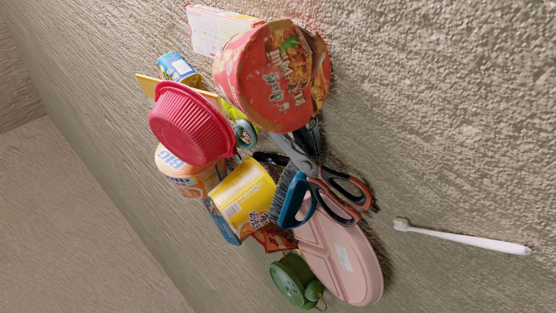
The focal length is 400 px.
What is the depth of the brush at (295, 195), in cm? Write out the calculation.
Edges: (305, 174), (281, 228)
Real span across the line of sight ≈ 9.8 cm
Apparent span = √((305 - 281)² + (228 - 174)²) = 59 px
Depth = focal length · real span / apparent span = 400 · 9.8 / 59 = 66.4 cm
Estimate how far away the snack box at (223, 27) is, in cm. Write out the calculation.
Edges: (185, 5), (263, 23)
Real span across the line of sight ≈ 12.6 cm
Apparent span = √((263 - 185)² + (23 - 5)²) = 80 px
Depth = focal length · real span / apparent span = 400 · 12.6 / 80 = 63.0 cm
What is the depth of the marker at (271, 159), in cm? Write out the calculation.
Edges: (252, 155), (289, 161)
Real span across the line of sight ≈ 6.8 cm
Apparent span = √((289 - 252)² + (161 - 155)²) = 37 px
Depth = focal length · real span / apparent span = 400 · 6.8 / 37 = 73.5 cm
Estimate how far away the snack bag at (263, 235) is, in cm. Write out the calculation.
Edges: (217, 224), (297, 244)
Real span across the line of sight ≈ 17.8 cm
Apparent span = √((297 - 217)² + (244 - 224)²) = 82 px
Depth = focal length · real span / apparent span = 400 · 17.8 / 82 = 86.8 cm
